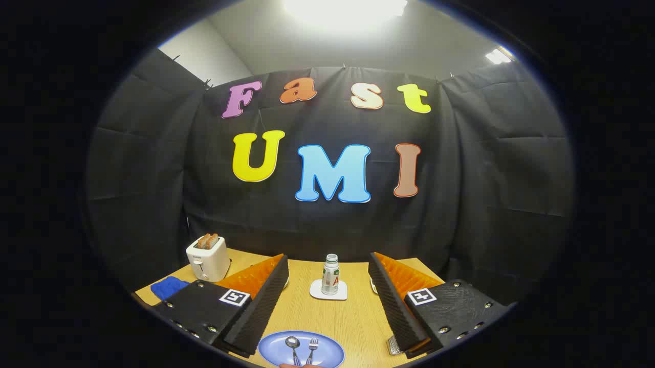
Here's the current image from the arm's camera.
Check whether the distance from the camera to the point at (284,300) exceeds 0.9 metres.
no

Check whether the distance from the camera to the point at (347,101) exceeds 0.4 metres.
yes

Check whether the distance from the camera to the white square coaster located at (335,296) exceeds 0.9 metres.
no

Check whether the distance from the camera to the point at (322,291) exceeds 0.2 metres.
yes

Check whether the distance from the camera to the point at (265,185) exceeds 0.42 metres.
yes

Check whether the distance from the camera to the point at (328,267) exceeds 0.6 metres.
no

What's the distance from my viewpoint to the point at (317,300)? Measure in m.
0.458

